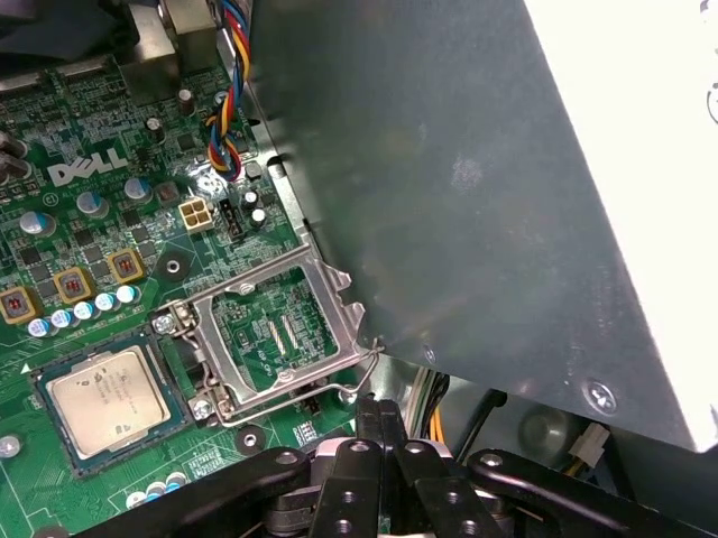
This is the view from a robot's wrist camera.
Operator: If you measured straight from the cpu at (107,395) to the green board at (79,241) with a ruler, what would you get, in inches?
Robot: 2 in
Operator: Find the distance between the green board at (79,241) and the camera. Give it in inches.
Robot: 6 in
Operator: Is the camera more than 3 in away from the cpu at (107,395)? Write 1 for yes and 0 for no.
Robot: 1
